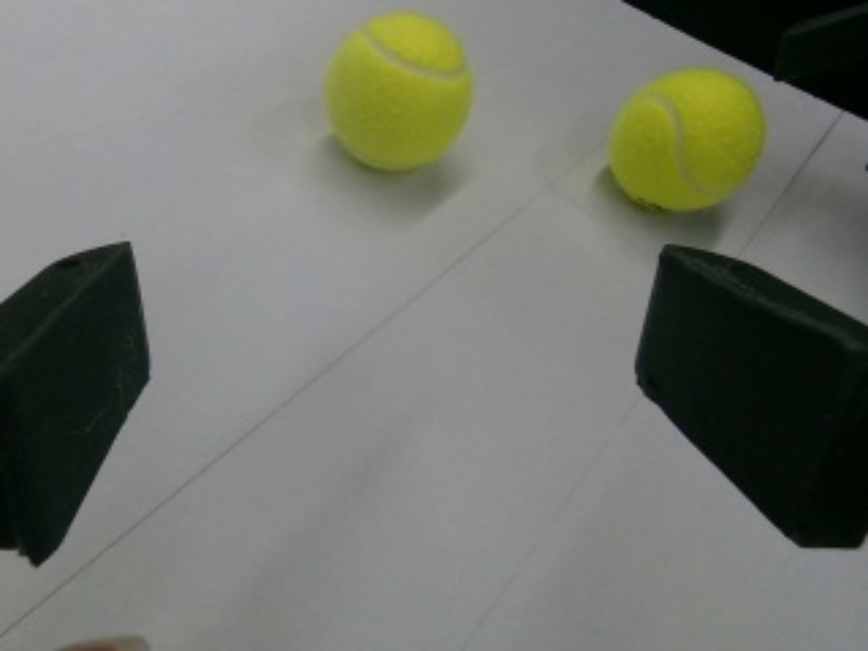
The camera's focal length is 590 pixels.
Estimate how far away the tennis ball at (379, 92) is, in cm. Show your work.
Real size ~ 6.2 cm
Edge pixels: (326, 92), (470, 92)
Size in the image = 470 - 326 = 144 px
Distance = focal length * real size / size in the image = 590 * 6.2 / 144 = 25.4 cm
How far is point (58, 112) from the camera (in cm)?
27.4
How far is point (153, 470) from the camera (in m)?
0.184
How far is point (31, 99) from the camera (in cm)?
27.6
